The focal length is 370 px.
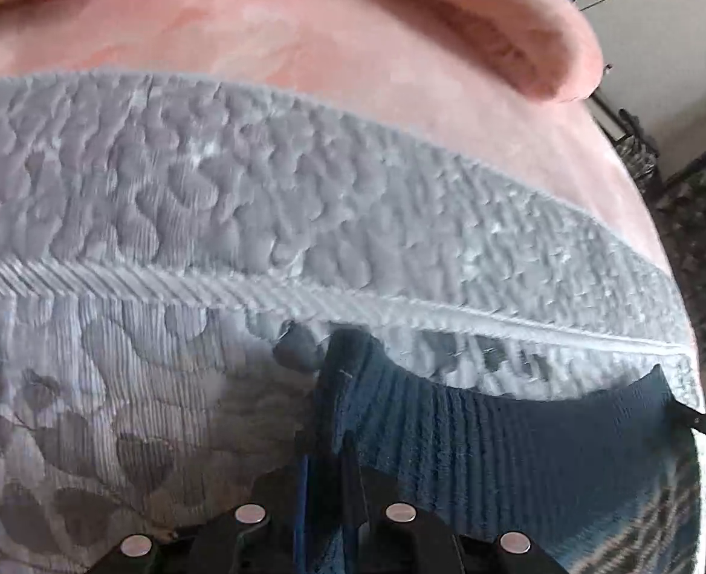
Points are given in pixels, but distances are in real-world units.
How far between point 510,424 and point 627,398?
6.76 inches

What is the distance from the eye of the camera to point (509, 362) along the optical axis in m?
0.21

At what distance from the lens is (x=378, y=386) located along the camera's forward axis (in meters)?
0.16

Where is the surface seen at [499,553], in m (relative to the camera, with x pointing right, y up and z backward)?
(0.033, -0.054, -0.058)

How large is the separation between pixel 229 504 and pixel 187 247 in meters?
0.11

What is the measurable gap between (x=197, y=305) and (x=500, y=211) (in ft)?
0.79

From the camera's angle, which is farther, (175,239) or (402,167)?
(402,167)

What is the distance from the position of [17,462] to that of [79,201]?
11.8cm

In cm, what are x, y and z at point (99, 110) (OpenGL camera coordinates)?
(-14.1, 11.0, -16.0)

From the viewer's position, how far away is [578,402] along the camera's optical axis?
229 mm

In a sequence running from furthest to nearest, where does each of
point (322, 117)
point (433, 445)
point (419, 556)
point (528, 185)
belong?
point (528, 185)
point (322, 117)
point (433, 445)
point (419, 556)

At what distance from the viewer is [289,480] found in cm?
8.7

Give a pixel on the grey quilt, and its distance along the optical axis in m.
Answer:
(80, 236), 0.130 m

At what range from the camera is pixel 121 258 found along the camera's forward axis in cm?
13.6

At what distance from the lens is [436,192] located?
0.819 feet

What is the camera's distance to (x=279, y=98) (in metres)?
0.22

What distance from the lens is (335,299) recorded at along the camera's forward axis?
174 millimetres

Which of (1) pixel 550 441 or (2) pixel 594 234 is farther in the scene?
(2) pixel 594 234

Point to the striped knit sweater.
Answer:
[504, 453]
